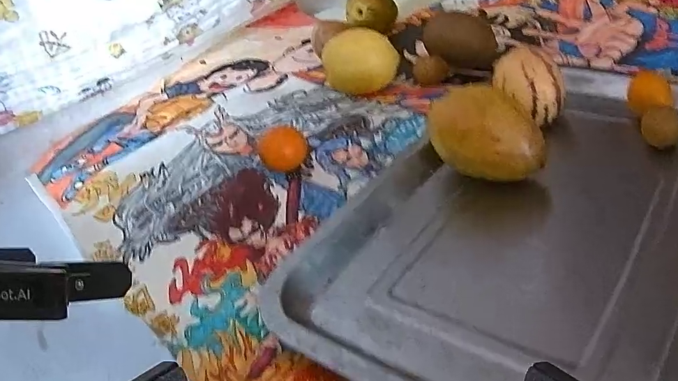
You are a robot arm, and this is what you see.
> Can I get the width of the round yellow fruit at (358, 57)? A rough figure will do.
6 centimeters
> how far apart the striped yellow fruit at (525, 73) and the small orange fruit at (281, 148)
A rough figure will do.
17 centimeters
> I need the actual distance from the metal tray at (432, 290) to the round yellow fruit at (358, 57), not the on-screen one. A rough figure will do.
22 centimeters
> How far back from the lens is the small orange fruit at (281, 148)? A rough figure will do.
34 centimeters
